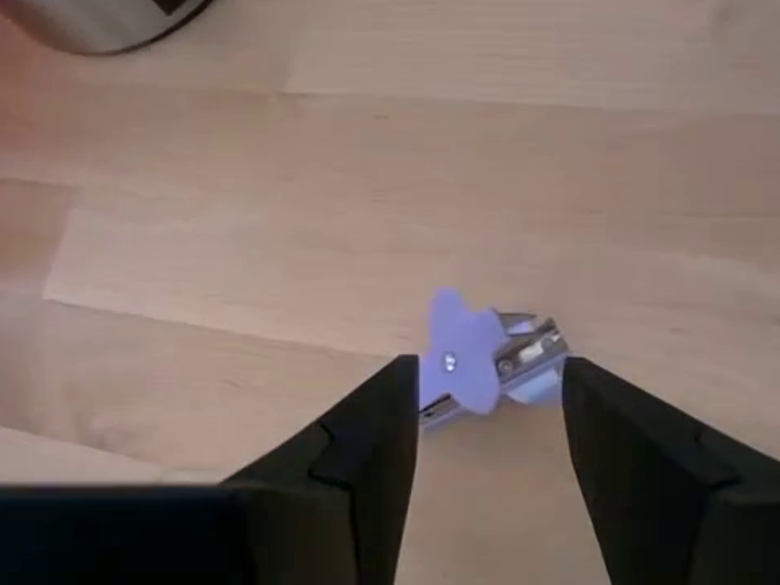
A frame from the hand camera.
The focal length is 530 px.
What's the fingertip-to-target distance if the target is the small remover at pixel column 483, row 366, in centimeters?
Close to 3.8 cm.
